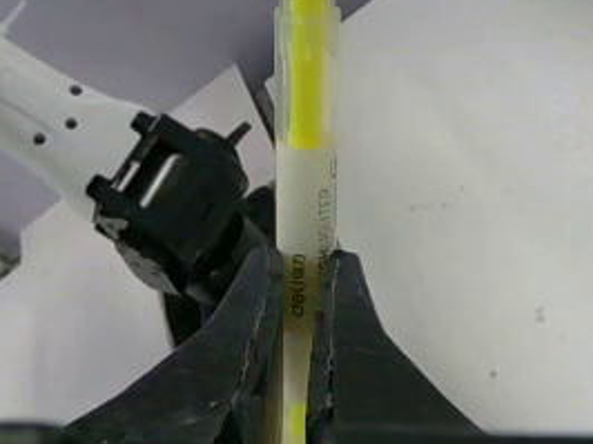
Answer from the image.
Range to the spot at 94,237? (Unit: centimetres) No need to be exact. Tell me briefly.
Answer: Its depth is about 79 centimeters.
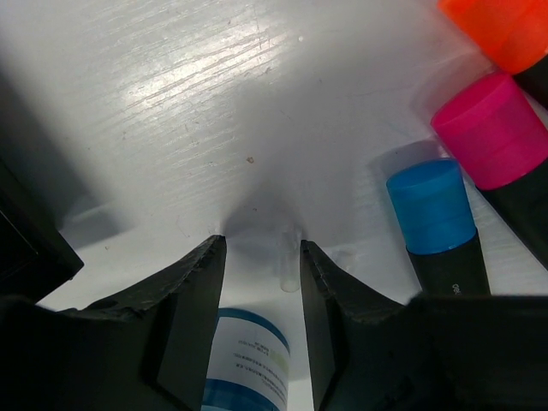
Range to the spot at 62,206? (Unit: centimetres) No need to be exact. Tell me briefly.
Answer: Its depth is about 16 centimeters.
